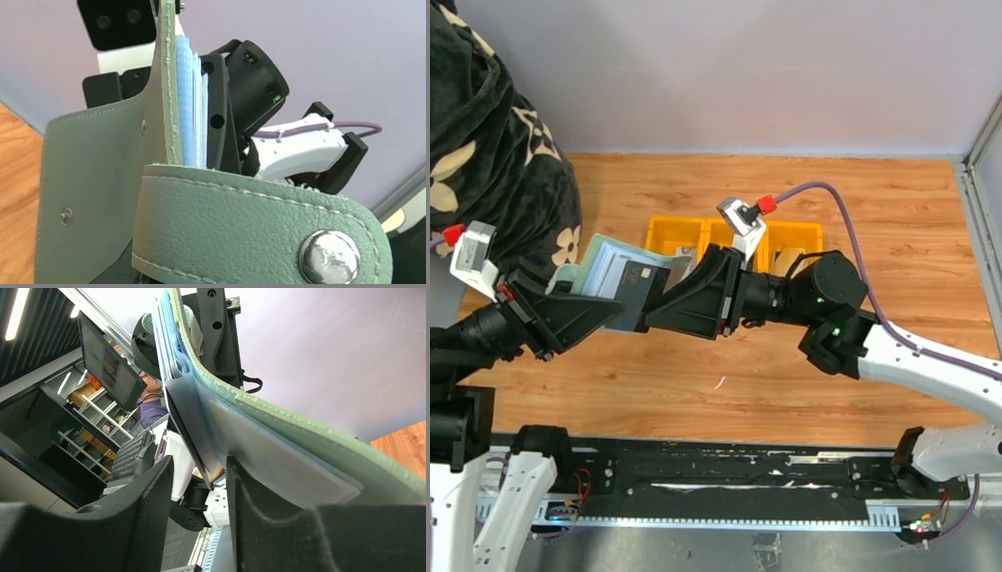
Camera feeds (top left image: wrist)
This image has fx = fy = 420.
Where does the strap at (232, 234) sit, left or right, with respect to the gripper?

Right.

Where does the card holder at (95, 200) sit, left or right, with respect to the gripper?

Left.

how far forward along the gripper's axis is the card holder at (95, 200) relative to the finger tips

1.3cm.

